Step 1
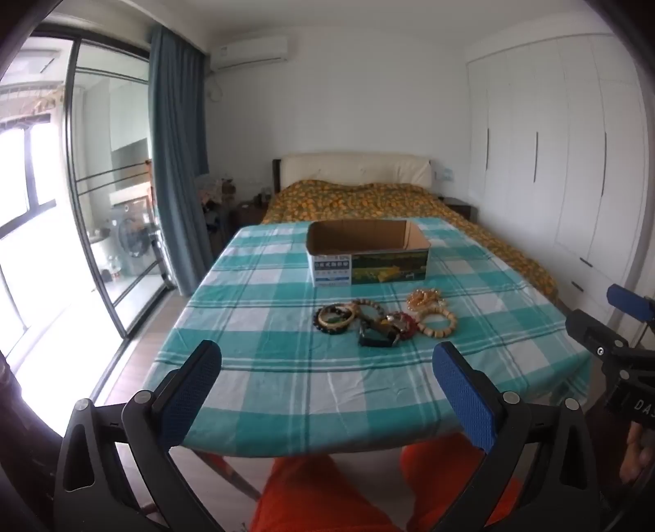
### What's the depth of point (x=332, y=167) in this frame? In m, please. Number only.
2.5

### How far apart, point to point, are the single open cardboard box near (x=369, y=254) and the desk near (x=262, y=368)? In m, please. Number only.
0.3

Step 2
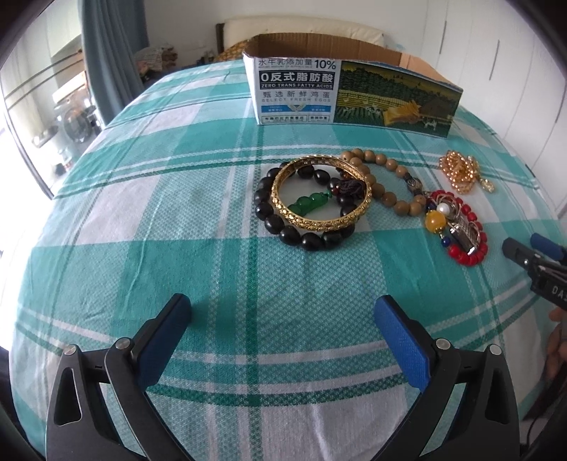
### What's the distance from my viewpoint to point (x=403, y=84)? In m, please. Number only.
0.2

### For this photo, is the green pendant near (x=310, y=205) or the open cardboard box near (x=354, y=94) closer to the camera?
green pendant

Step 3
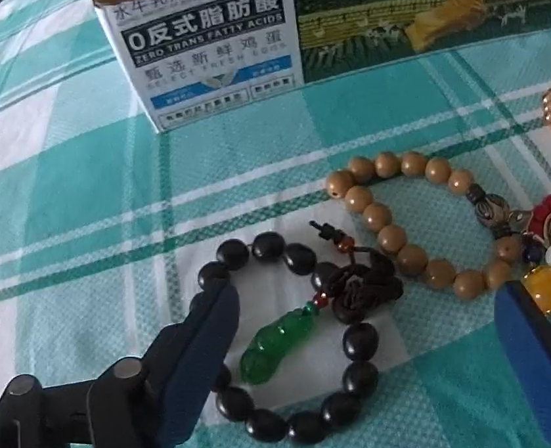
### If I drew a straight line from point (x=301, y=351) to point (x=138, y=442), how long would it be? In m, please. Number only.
0.1

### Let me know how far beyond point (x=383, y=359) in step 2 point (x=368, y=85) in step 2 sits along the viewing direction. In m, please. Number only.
0.1

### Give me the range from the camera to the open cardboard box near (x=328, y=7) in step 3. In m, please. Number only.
0.2

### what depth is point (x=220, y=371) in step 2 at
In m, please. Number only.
0.1

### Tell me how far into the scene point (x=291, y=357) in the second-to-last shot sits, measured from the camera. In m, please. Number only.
0.1

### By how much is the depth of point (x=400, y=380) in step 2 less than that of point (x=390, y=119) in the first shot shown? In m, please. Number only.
2.3

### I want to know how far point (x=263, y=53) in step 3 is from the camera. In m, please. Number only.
0.2

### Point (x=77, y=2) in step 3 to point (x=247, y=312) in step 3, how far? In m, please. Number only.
0.4

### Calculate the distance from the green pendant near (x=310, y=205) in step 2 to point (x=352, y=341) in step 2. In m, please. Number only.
0.1

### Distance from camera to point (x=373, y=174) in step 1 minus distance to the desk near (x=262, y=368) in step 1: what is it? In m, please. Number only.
2.2

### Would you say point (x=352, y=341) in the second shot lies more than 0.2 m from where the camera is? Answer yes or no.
no

